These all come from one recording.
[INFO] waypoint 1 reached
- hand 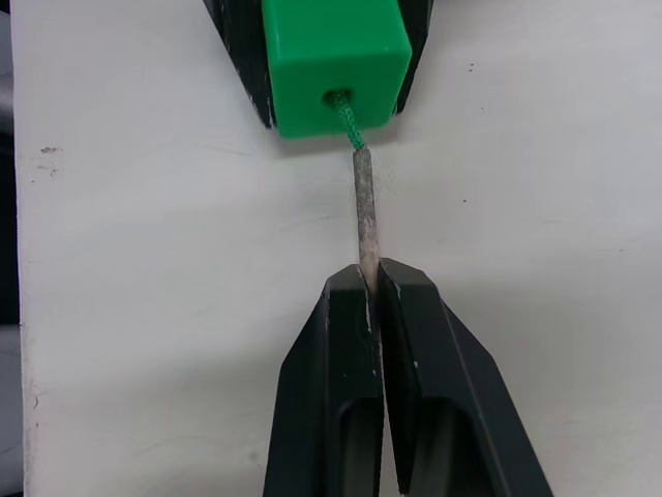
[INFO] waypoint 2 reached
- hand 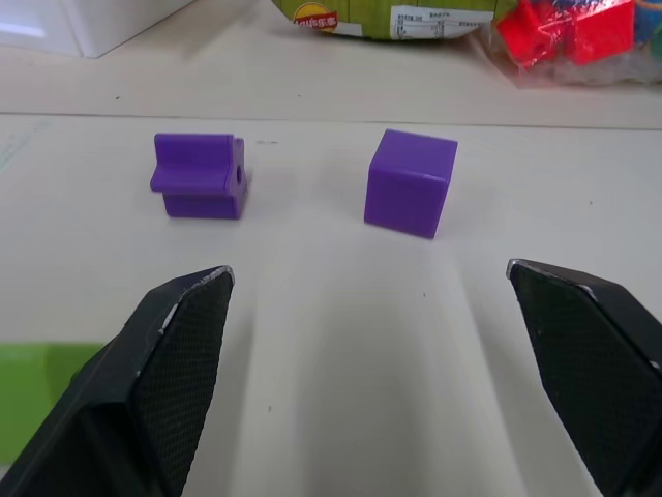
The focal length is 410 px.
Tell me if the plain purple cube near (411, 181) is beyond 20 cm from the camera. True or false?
False.
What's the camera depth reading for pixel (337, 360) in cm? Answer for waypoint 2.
13.6
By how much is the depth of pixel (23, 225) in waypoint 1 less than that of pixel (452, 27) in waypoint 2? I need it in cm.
20.6
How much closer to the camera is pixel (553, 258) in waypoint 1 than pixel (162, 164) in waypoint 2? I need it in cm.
6.6
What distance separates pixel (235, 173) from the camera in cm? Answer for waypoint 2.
17.2
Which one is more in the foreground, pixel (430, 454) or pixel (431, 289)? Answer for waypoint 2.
pixel (430, 454)
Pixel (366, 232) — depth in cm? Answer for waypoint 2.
18.2
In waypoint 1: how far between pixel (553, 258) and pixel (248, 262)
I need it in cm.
7.5
